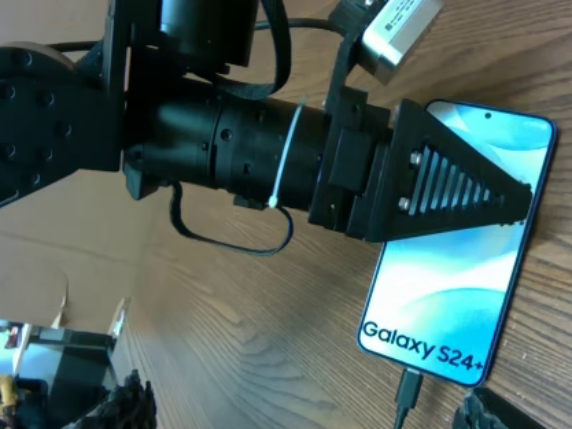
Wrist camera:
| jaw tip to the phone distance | 0.188 m |
